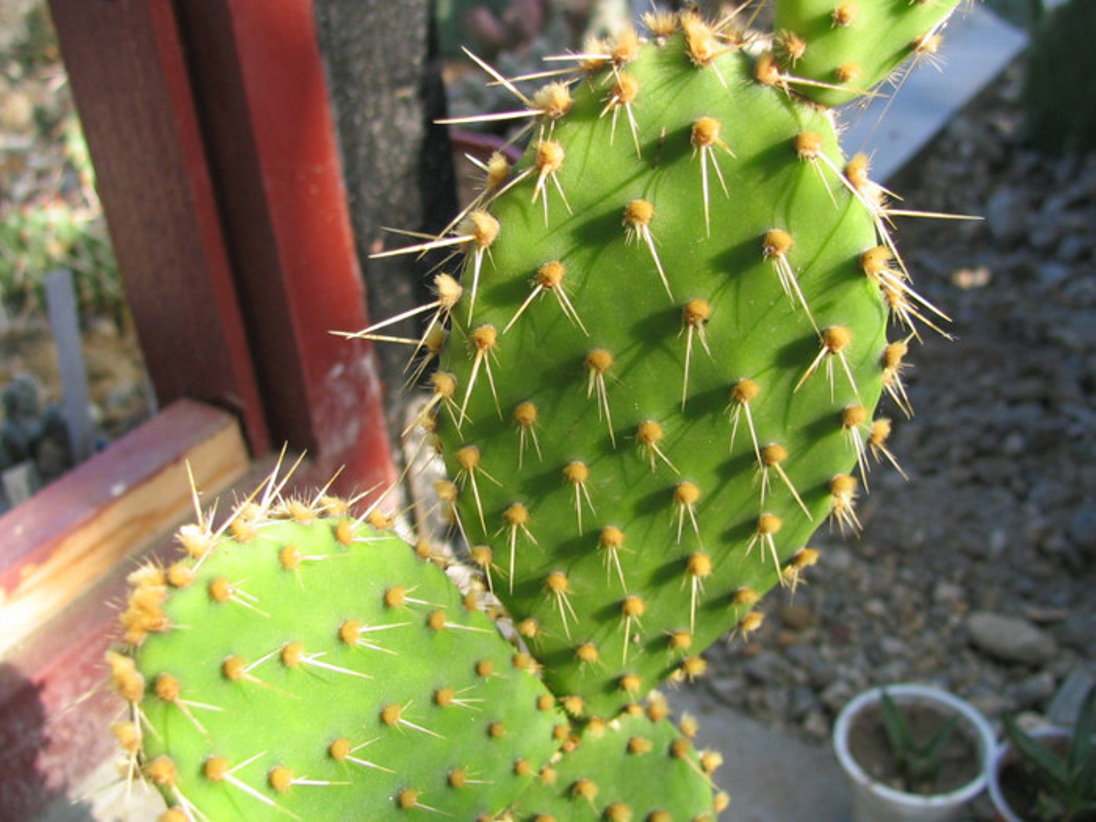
What's the length of the vector from the prickly pear cactus seen at (666, 357) to the gray stone seen at (1010, 638)?
Answer:
approx. 42.1 cm
Quick one: depth of the gray stone seen at (1010, 638)?
Answer:
approx. 77.2 cm
What's the camera depth reading for the green plant in pot seen at (916, 746)?
Answer:
approx. 69.2 cm
What's the camera depth reading for the prickly pear cactus seen at (666, 357)?
Answer:
approx. 42.5 cm
depth from camera for the spot at pixel (724, 700)
Answer:
approx. 78.1 cm
How far from the camera would you say the smaller cactus pad seen at (323, 681) is?
Answer:
approx. 41.1 cm
More than 70 cm between the camera and the spot at pixel (789, 86)? Return a boolean.
Answer:
false
